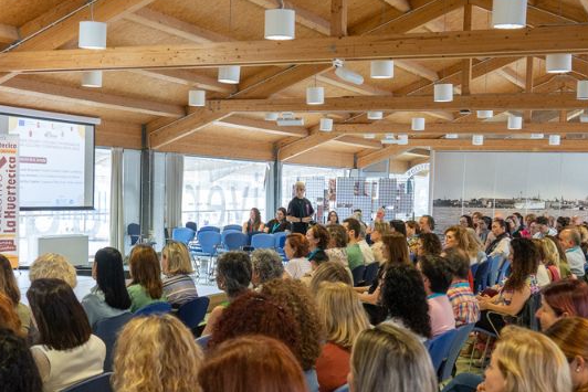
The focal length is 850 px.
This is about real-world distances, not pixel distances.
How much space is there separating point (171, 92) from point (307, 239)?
8.84 meters

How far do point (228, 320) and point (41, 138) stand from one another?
39.8ft

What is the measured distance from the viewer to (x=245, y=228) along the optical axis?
15.7 meters

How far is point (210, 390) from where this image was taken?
1.71 m

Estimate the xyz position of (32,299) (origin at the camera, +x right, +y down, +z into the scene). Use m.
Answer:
(-1.17, 0.47, 3.72)

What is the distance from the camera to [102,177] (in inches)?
651

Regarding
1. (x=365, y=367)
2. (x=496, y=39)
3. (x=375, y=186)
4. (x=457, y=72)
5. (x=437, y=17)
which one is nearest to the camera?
(x=365, y=367)

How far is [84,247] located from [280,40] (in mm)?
7166

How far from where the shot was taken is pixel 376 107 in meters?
16.4

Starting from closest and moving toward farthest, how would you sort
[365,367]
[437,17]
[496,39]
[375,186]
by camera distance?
[365,367] < [496,39] < [437,17] < [375,186]

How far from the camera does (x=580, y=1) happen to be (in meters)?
12.4

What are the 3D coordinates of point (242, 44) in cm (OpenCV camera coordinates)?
(-64, -185, 1054)

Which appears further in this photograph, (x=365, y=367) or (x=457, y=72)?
(x=457, y=72)

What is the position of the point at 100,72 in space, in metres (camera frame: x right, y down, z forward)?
(-2.65, -1.67, 11.52)

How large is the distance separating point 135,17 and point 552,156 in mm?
12565

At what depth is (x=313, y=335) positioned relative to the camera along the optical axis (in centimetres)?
366

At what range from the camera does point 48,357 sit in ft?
11.6

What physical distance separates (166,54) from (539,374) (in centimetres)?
870

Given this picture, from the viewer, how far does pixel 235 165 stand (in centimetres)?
2124

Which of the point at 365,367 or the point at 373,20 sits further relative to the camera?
the point at 373,20

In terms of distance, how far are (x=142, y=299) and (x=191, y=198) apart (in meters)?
14.2

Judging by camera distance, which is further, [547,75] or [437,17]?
[547,75]

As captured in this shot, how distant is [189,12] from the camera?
13093mm
